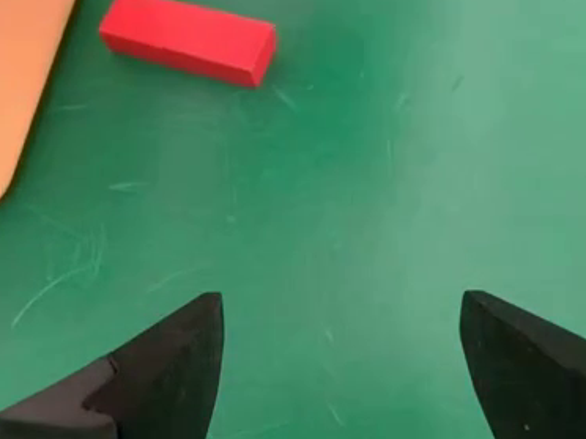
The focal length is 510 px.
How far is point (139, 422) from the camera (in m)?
0.063
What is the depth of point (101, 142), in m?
0.223
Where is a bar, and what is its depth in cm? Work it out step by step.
Location: (188, 35)
Opposite edges: (104, 18), (271, 58)
Span in the image = sqrt((271 - 104)**2 + (58 - 18)**2) = 172 px
Actual span ~ 7.9 cm
Distance = focal length * actual span / span in the image = 510 * 7.9 / 172 = 23.4 cm
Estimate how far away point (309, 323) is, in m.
0.186
